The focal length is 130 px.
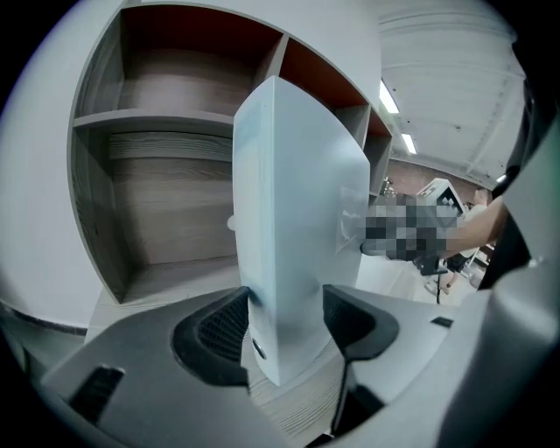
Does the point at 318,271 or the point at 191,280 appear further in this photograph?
the point at 191,280

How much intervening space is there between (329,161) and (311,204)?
4.1 centimetres

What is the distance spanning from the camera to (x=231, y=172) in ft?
1.013

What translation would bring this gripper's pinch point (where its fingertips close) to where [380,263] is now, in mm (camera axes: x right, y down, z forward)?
(439, 130, 396)

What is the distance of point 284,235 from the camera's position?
0.070 metres

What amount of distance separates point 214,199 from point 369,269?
0.595m

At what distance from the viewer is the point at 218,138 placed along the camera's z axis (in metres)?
0.243

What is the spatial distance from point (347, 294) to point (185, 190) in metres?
0.353

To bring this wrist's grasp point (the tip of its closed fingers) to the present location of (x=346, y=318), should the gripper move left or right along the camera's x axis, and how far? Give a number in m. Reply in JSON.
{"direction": "right", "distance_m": 0.028}

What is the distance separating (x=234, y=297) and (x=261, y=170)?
0.073 m

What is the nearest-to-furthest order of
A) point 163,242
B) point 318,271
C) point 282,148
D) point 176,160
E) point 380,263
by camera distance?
1. point 282,148
2. point 318,271
3. point 176,160
4. point 163,242
5. point 380,263

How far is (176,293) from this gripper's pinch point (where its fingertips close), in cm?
29.5

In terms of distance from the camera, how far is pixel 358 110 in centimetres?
30.7

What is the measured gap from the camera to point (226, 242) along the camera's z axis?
382mm

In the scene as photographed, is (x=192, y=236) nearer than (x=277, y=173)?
No

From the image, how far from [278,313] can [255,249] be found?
1.75 inches

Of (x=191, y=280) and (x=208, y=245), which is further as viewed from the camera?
(x=208, y=245)

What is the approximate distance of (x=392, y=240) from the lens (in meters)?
0.176

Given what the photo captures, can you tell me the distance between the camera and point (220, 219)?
344mm

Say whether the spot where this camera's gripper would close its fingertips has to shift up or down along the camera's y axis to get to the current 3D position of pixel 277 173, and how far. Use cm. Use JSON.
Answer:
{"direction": "up", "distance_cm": 7.8}

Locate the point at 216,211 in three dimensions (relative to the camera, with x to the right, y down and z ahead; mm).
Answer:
(-173, -33, 330)

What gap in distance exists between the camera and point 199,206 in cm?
30.1

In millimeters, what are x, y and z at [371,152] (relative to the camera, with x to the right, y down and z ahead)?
(420, -333, 506)

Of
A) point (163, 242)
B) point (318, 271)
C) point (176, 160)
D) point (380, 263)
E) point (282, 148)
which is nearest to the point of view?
point (282, 148)

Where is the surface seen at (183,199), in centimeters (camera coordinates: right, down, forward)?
(-23.6, -5.9, 27.1)

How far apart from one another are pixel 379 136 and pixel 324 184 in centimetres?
66.3

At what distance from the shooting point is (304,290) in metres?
0.090
